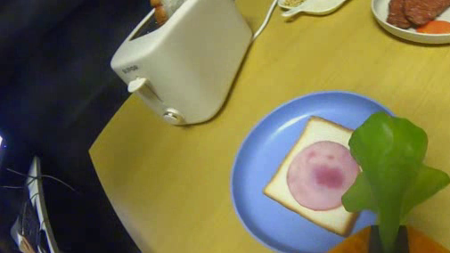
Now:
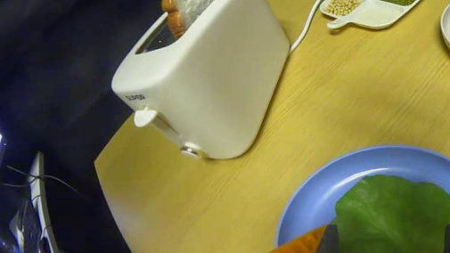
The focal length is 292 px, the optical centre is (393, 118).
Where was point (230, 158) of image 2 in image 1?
[202, 122]
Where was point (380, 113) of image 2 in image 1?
[319, 76]
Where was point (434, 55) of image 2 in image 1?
[368, 29]
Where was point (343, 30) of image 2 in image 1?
[296, 18]
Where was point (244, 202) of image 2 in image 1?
[213, 155]
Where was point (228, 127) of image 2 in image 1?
[201, 96]
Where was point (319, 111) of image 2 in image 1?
[273, 80]
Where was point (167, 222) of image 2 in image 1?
[151, 183]
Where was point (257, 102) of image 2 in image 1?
[224, 75]
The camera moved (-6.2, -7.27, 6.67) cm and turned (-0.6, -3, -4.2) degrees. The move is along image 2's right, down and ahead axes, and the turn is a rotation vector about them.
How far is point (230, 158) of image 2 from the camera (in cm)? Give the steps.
Match in image 1: (202, 122)
Lens distortion: too large to triangulate
Depth ≈ 31.6 cm
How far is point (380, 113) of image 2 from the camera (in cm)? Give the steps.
Match in image 1: (319, 76)
Lens distortion: too large to triangulate
Depth ≈ 34.1 cm
